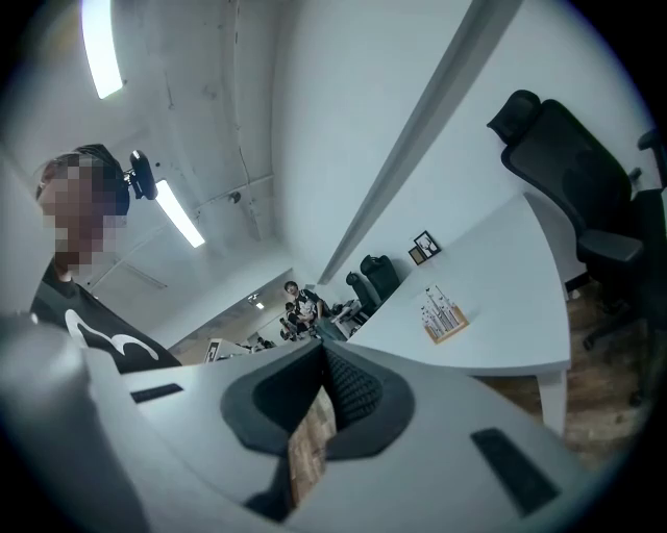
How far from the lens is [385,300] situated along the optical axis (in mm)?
1627

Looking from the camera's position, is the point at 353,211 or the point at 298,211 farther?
the point at 298,211

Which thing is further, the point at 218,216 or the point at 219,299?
the point at 219,299

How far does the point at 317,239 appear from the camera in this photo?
7.331 ft

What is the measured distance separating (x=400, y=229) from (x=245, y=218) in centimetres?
271.2

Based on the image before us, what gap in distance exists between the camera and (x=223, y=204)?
2116 millimetres

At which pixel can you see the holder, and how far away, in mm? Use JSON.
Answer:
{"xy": [444, 316], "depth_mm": 326}

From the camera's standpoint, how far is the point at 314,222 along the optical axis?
2023 millimetres

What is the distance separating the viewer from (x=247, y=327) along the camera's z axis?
4083 millimetres

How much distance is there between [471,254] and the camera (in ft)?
1.83

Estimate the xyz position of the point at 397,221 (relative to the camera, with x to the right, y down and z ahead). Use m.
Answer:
(0.551, -0.367, 1.243)

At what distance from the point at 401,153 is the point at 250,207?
2.39 m

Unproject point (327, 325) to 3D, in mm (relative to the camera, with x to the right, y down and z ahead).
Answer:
(-62, 894, 2237)

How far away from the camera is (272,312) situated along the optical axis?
4.42m

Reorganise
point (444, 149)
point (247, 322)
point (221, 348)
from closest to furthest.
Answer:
point (221, 348)
point (444, 149)
point (247, 322)

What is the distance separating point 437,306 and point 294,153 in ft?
6.25

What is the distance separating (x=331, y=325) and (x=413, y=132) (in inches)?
93.42

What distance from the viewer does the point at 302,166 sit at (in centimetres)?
154.0
